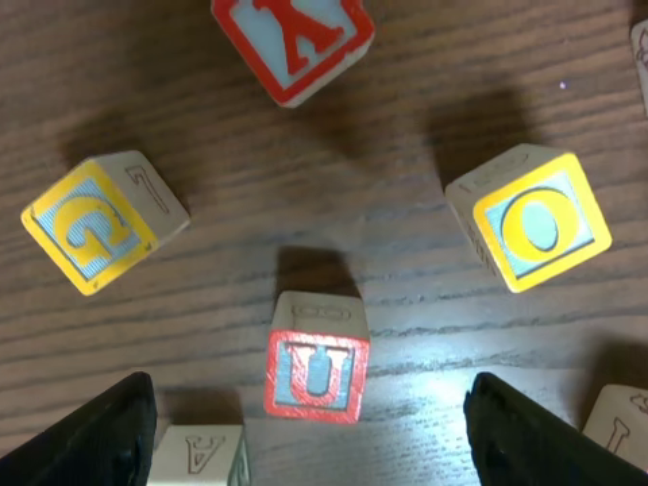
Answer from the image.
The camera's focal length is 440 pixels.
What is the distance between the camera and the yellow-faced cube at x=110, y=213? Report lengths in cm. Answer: Maybe 12.1 centimeters.
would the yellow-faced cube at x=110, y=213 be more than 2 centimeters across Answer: Yes.
